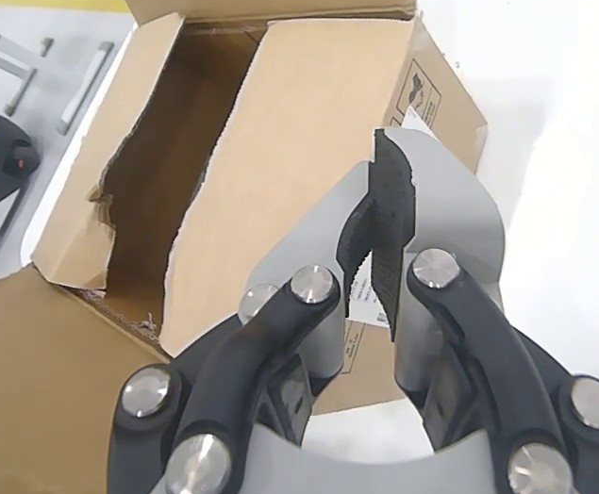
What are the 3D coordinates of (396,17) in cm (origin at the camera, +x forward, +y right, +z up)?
(23.7, 5.2, 13.2)

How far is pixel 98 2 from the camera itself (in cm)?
217.8

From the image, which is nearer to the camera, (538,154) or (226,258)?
(226,258)

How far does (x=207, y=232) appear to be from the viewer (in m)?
0.288

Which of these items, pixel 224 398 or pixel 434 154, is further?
pixel 434 154

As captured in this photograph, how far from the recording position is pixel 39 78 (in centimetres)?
230.7

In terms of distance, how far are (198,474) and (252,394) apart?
0.045 feet

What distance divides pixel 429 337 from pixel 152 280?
1.360 ft

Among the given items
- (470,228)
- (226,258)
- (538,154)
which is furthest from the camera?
(538,154)

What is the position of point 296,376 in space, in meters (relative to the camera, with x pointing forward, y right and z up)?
(0.089, -0.001, -0.023)

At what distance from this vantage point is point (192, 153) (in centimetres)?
49.5

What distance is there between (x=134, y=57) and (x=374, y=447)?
0.379 meters

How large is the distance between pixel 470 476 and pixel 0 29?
11.873 feet

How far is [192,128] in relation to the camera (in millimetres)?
486

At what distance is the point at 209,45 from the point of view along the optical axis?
0.396 metres

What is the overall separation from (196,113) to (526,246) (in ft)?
1.157

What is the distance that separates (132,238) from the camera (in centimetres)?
46.2

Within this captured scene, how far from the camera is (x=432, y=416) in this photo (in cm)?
9.4

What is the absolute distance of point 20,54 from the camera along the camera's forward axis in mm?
1973

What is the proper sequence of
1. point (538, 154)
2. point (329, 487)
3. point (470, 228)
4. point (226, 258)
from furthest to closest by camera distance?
point (538, 154) > point (226, 258) > point (470, 228) > point (329, 487)

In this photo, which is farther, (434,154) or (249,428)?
(434,154)

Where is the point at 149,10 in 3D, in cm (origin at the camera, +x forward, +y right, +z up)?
(39.8, -13.8, 21.1)

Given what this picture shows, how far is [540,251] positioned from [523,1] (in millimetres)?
233
